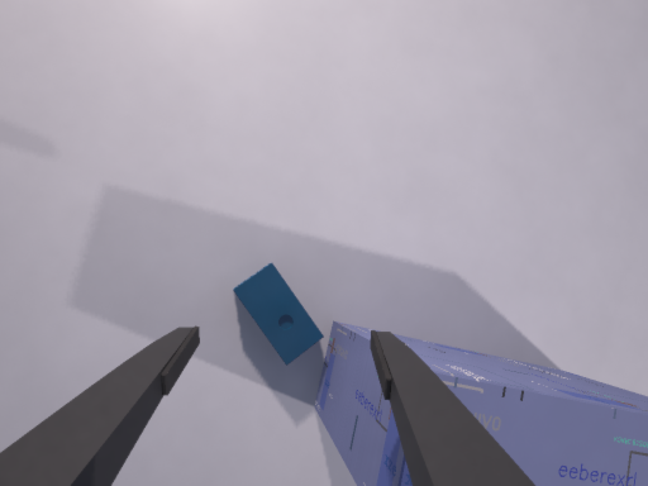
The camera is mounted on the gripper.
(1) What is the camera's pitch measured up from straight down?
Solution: ~13°
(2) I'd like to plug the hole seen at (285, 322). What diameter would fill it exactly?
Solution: ~1 centimetre
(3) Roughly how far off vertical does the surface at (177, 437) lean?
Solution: ~90°
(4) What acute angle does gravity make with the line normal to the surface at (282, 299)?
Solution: ~0°
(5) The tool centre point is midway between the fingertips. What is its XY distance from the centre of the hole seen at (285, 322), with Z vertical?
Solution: ~2 centimetres
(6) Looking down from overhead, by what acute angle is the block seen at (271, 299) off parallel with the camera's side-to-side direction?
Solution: ~55°
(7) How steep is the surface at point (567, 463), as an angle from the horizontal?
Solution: ~0°
